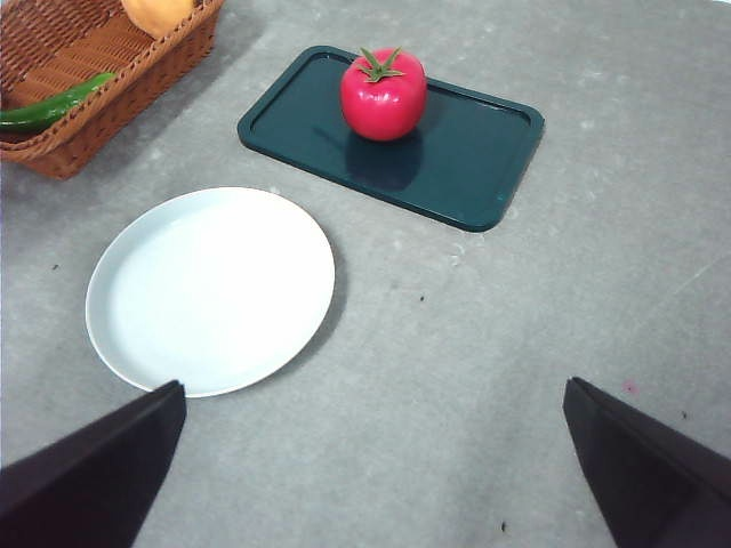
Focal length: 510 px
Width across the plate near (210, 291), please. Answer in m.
0.183 m
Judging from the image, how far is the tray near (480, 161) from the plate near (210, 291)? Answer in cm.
26.4 cm
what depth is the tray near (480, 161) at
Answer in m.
0.474 m
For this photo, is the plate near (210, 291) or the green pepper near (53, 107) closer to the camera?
the plate
